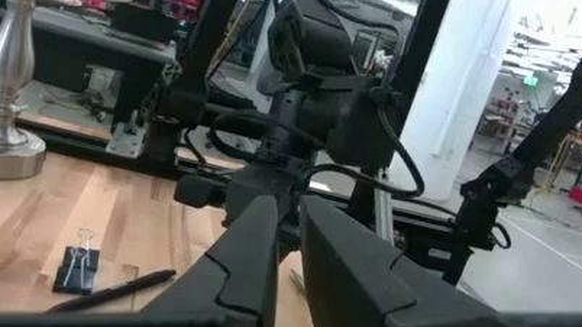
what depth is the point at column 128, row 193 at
approximately 0.64m
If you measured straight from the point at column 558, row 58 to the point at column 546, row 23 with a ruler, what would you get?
approximately 0.36m
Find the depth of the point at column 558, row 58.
approximately 4.84m
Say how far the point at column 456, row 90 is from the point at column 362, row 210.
approximately 3.95m
